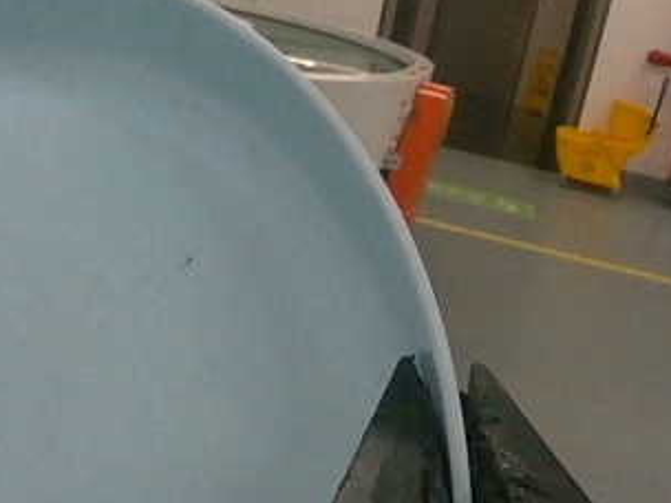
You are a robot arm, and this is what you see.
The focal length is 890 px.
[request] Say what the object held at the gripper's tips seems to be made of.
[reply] It seems to be made of smooth, hard plastic.
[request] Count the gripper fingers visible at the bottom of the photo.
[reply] There are two gripper fingers.
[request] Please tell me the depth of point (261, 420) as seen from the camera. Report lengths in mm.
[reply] 119 mm
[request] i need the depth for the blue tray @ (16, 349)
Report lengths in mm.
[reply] 133 mm
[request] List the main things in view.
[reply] Light blue plate or tray, dark gripper fingers, round white machine-like object, orange upright piece, yellow mop bucket, doorway, grey floor with yellow line
